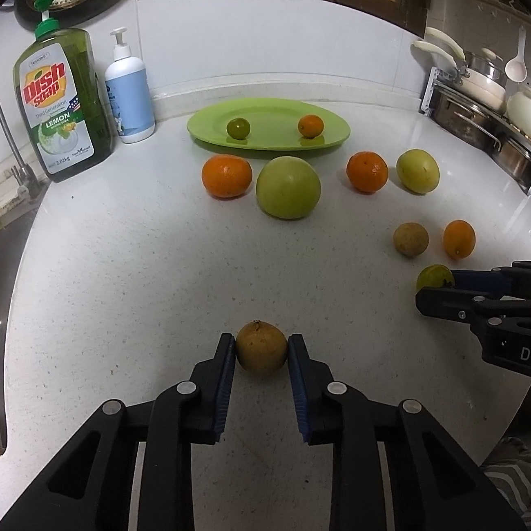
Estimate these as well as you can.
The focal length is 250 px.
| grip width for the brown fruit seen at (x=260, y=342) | 0.9 inches |
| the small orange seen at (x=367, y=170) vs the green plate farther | the green plate |
